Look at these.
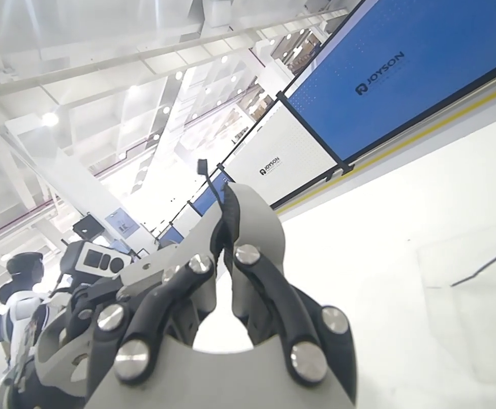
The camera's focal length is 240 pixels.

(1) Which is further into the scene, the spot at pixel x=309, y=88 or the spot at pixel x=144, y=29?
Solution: The spot at pixel x=144, y=29
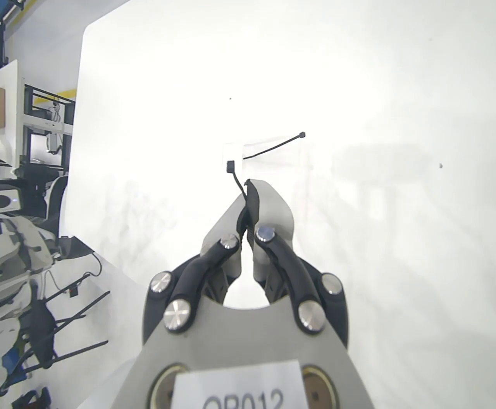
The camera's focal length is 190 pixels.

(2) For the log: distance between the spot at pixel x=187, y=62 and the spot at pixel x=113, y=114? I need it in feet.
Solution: 0.8 feet
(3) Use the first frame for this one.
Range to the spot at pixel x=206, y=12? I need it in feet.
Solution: 22.2 feet
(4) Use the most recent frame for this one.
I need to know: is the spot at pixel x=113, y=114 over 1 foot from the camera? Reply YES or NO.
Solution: YES
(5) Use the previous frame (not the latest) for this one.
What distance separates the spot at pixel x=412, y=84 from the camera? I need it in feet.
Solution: 6.2 feet
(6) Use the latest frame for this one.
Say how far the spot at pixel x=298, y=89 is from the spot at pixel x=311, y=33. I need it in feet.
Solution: 0.2 feet
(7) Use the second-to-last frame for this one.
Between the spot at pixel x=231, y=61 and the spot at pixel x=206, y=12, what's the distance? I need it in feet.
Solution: 5.2 feet
